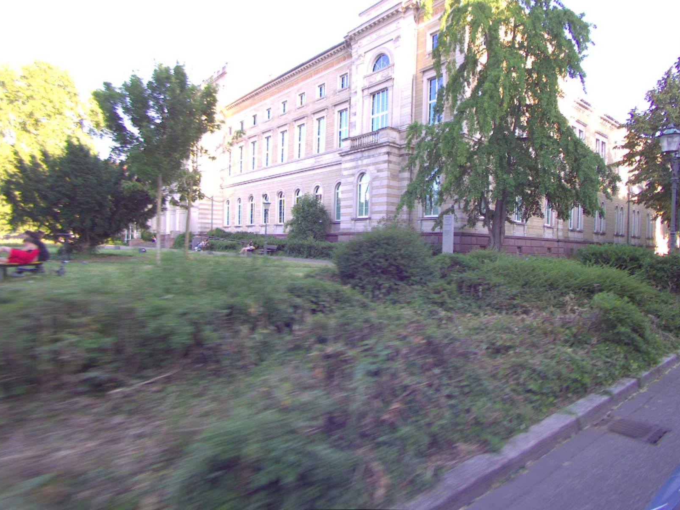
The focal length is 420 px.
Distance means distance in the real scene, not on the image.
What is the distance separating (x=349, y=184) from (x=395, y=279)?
25384mm

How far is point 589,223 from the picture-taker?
41.8m

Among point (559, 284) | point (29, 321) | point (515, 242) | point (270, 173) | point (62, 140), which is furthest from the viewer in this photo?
point (270, 173)

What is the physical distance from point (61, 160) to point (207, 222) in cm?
3487

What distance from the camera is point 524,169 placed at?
18.8 meters

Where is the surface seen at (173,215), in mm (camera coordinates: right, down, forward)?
(-23890, -5491, 61668)

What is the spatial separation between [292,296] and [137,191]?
68.1 ft

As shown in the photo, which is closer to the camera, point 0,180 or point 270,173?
point 0,180

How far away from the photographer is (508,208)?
69.0ft

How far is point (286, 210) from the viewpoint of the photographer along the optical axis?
43.7m

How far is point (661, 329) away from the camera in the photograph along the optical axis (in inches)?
248

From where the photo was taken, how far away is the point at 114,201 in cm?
2310

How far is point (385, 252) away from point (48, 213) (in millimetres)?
20258

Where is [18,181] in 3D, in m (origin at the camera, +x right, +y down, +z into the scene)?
(-15.39, -3.40, 20.91)

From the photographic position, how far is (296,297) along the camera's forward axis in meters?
5.31

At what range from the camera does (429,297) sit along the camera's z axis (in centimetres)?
786

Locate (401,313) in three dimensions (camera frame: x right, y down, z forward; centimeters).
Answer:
(98, 88, 659)

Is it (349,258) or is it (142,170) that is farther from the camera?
(142,170)

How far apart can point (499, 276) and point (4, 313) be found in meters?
7.49

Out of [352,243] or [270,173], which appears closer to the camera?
[352,243]

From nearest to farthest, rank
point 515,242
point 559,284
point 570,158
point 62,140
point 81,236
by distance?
point 559,284
point 570,158
point 62,140
point 81,236
point 515,242

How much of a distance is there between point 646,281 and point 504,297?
248 cm

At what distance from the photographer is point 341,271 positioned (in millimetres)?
8525
